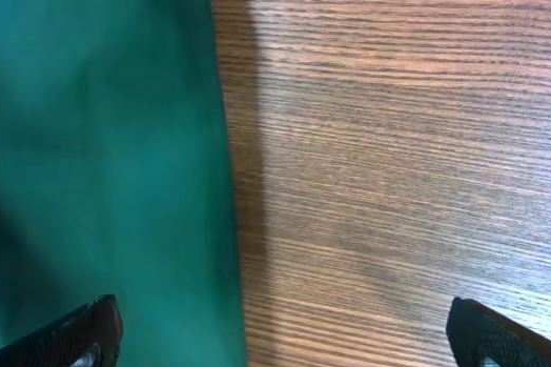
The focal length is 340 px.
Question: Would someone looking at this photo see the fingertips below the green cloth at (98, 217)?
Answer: yes

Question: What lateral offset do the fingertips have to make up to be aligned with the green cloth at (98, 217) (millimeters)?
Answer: 102mm to the left

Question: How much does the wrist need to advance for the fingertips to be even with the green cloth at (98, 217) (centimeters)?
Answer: about 8.3cm

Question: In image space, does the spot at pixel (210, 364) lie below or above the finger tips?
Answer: below

